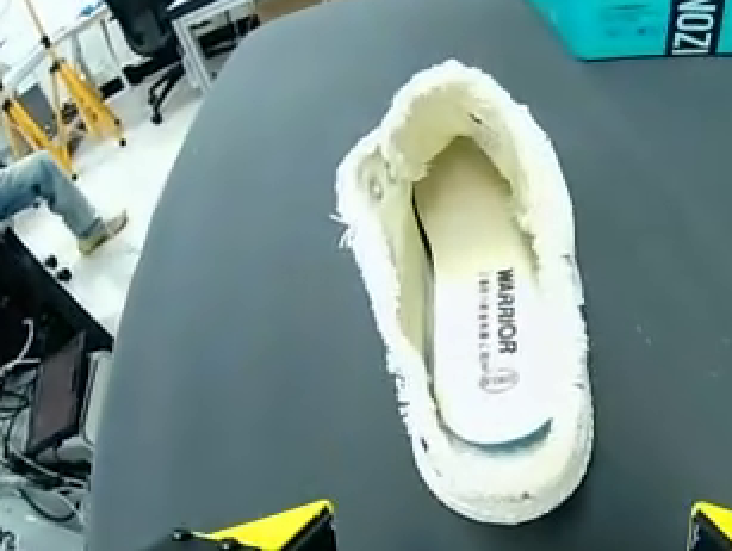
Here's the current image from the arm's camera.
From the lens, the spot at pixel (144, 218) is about 2.174 m away.
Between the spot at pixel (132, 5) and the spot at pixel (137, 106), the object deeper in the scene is the spot at pixel (137, 106).
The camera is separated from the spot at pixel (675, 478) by 0.171 m.
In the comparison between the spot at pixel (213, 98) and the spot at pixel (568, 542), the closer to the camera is the spot at pixel (568, 542).
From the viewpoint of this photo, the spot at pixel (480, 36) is 0.464 m away.
